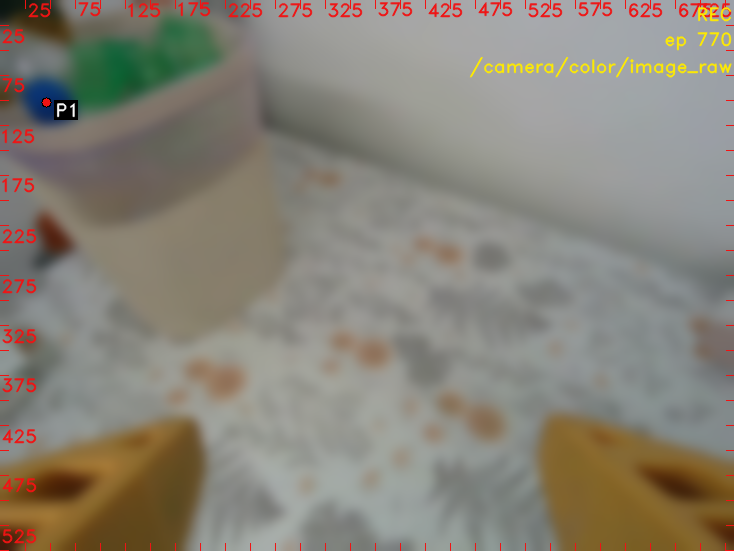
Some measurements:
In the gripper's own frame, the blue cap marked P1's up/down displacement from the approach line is 0.040 meters up.
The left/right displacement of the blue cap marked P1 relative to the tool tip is 0.239 meters left.
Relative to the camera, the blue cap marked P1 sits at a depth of 0.331 meters.
